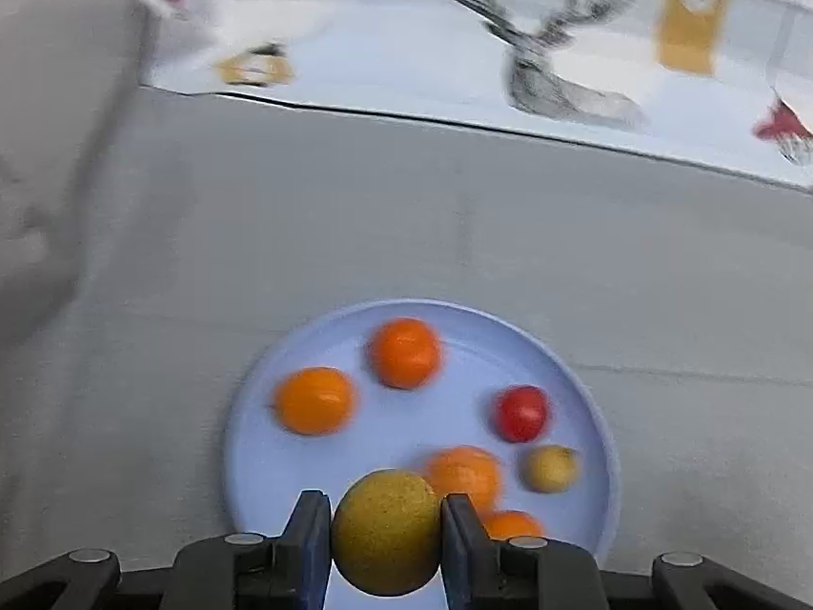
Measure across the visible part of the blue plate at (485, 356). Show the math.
Physical size: about 19.7 cm
Opposite edges: (230, 409), (609, 435)
Size in pixels = sqrt((609 - 230)^2 + (435 - 409)^2) = 380 px
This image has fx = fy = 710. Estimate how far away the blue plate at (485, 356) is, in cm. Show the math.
Distance from the camera = focal length * physical size / size in pixels = 710 * 19.7 / 380 = 36.8 cm
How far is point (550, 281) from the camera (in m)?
0.45
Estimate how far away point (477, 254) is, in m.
0.45
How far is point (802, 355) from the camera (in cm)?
43.2
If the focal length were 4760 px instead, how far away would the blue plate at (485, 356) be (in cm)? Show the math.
Distance from the camera = focal length * physical size / size in pixels = 4760 * 19.7 / 380 = 246.8 cm
